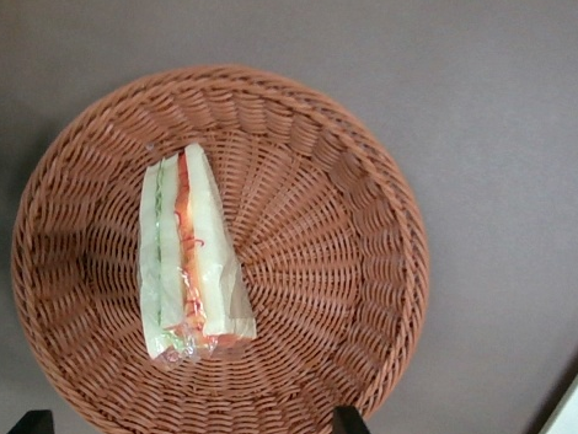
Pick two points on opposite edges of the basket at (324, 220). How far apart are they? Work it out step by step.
True size ≈ 29.0 cm
Opposite edges: (12, 269), (427, 269)
Size in the image = 427 − 12 = 415 px
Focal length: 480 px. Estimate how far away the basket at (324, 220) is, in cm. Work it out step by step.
Depth = focal length × true size ÷ size in the image = 480 × 29.0 ÷ 415 = 33.5 cm
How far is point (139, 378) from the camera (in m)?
0.40
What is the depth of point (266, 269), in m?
0.37
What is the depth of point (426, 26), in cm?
34.0
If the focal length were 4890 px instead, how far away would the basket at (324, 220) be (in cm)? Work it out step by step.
Depth = focal length × true size ÷ size in the image = 4890 × 29.0 ÷ 415 = 341.7 cm
